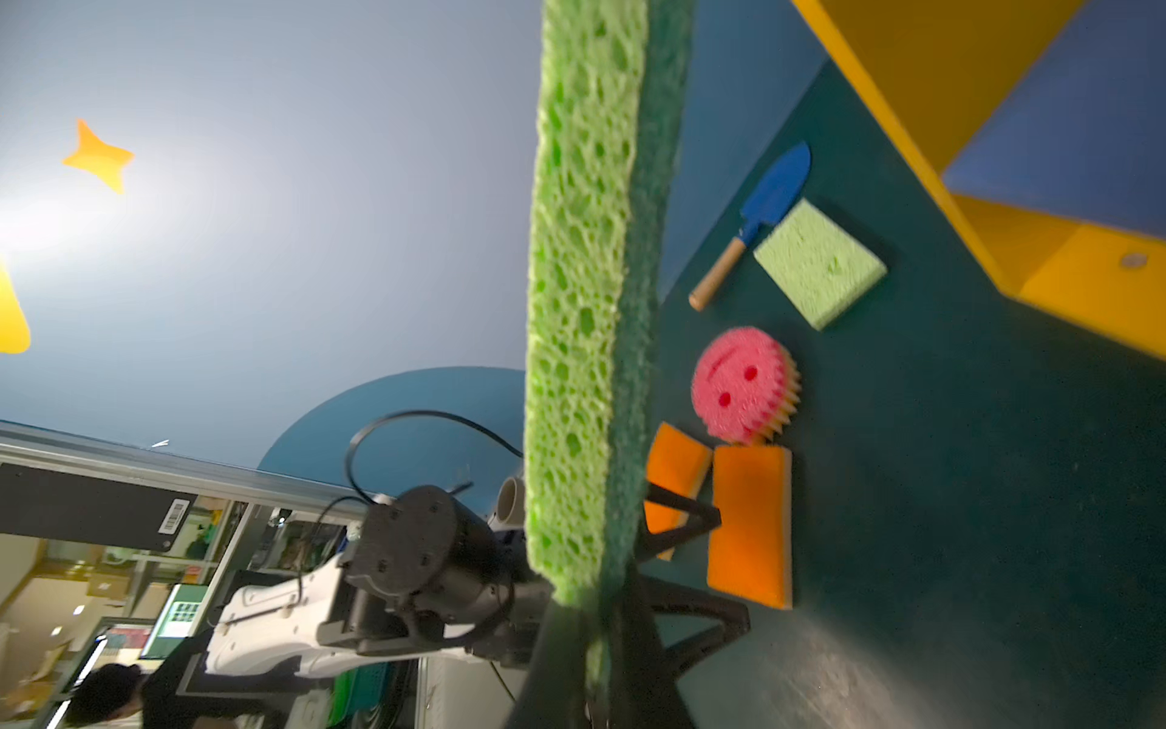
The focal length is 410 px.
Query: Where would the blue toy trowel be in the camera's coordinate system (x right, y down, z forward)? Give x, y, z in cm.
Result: (22.3, -15.2, 48.6)
